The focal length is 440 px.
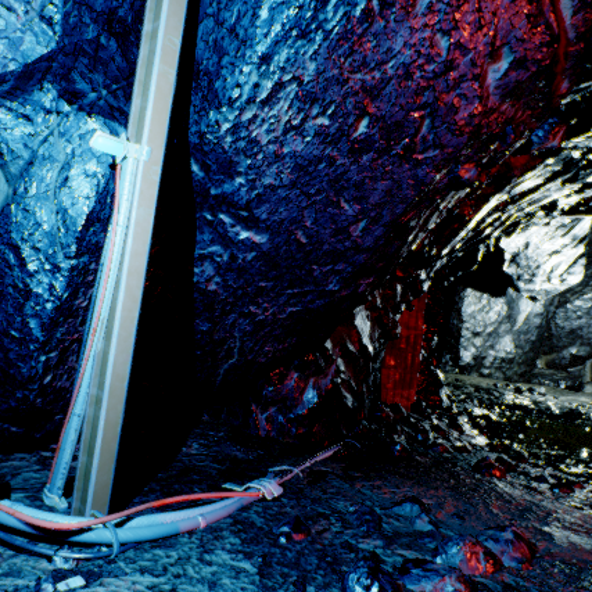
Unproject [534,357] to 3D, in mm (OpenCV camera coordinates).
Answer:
(8154, 2166, 15398)

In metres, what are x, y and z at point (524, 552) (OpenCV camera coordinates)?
(1.28, 1.44, 2.41)

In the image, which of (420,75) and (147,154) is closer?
(147,154)

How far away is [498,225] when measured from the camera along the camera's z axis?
588 cm

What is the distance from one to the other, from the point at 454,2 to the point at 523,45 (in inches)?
19.2

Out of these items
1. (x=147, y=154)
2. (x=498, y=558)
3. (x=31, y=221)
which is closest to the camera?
(x=147, y=154)

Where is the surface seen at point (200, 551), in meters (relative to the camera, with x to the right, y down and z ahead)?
(-0.48, 1.27, 2.08)

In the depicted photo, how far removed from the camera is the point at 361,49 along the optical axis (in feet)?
7.72

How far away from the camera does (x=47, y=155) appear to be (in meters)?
2.58

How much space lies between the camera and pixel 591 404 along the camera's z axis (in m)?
11.7

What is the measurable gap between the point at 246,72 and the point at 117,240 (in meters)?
1.07

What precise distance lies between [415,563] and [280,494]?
1114mm

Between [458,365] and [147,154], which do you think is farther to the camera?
[458,365]

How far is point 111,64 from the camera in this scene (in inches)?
108

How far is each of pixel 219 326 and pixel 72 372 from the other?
1.13 m

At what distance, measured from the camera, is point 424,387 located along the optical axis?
23.5 feet

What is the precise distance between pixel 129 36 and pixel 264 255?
61.5 inches

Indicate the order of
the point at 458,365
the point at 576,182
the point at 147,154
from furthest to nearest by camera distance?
1. the point at 458,365
2. the point at 576,182
3. the point at 147,154

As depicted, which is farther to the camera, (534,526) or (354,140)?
(534,526)

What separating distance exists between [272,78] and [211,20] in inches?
17.8

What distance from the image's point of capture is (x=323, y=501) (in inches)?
117

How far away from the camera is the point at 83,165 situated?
2.61 m

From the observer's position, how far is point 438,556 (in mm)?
2280
